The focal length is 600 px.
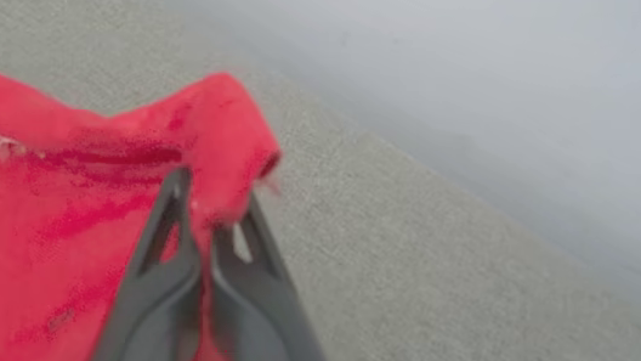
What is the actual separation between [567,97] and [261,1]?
25.3 centimetres

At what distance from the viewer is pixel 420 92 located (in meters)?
0.51

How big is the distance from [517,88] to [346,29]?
13.9 cm

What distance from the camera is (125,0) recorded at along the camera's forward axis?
1.287ft

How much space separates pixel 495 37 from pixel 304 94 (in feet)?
0.51

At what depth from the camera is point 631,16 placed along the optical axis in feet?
1.33

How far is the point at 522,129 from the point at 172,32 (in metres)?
0.28

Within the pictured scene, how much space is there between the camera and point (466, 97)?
49.7 cm

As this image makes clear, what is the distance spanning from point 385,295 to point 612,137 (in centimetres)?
24.5

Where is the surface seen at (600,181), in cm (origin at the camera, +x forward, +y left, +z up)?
(49.3, -20.6, 0.1)

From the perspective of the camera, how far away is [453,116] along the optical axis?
0.51 m

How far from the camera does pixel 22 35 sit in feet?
1.09

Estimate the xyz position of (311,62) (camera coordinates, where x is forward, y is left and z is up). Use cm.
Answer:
(54.1, 1.0, 10.8)

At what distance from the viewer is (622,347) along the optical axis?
359 mm

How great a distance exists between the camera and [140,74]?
348 millimetres

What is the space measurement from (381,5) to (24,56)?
276mm

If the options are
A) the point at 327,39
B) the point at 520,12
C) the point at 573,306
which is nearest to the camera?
the point at 573,306

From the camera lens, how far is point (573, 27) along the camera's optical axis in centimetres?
42.6

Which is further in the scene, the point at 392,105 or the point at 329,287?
the point at 392,105

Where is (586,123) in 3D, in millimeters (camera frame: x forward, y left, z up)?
(467, -187, 43)

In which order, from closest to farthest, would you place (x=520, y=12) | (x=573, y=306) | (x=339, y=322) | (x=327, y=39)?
(x=339, y=322)
(x=573, y=306)
(x=520, y=12)
(x=327, y=39)
